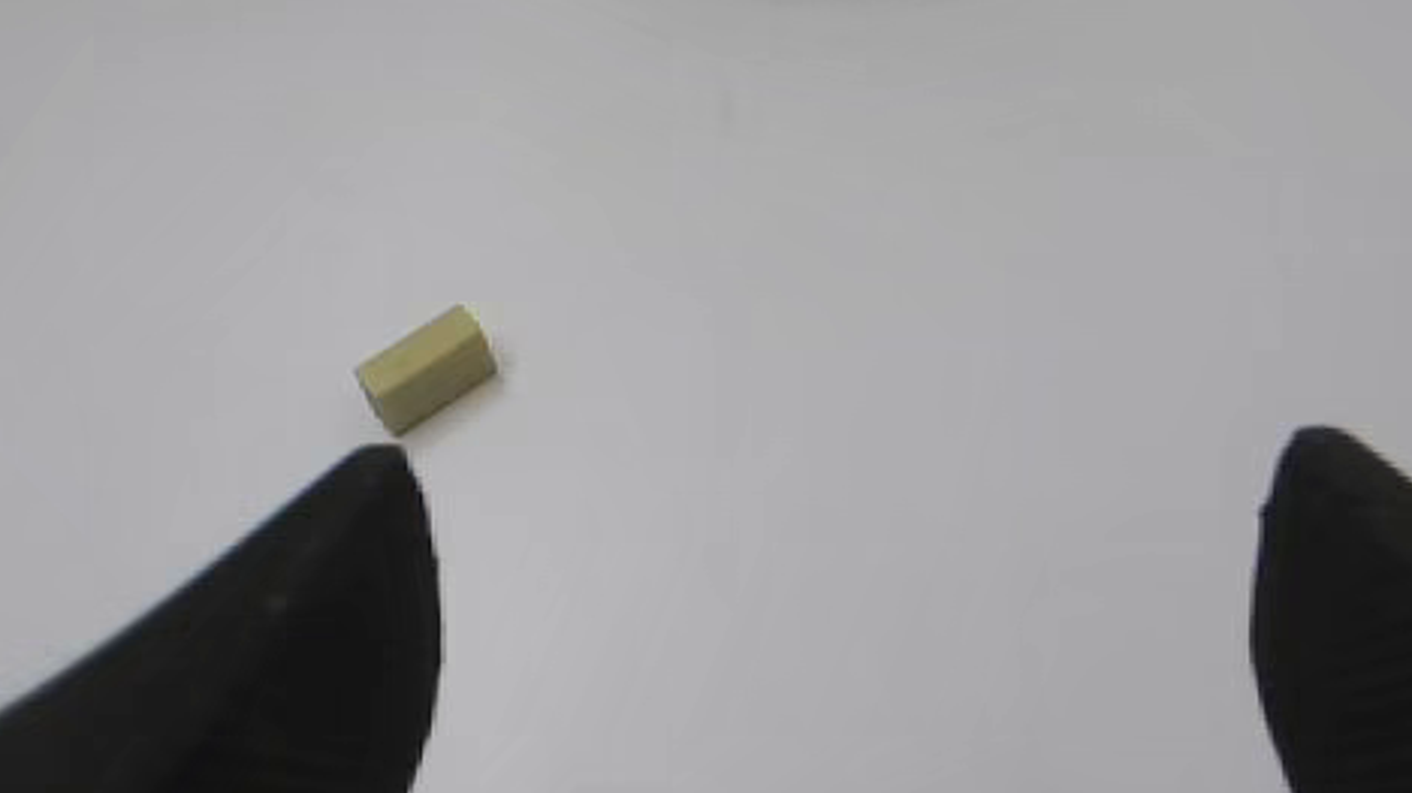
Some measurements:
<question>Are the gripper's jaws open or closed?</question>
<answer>The gripper's jaws are open.</answer>
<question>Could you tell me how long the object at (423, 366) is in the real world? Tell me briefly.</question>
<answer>I'd say 3.1 cm.</answer>
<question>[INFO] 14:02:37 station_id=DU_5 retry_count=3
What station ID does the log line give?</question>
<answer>The log line gives the station ID as DU_5.</answer>
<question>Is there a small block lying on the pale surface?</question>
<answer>Yes, a small block is lying on the pale surface.</answer>
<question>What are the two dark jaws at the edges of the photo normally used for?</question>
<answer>They are normally used for gripping and picking up objects.</answer>
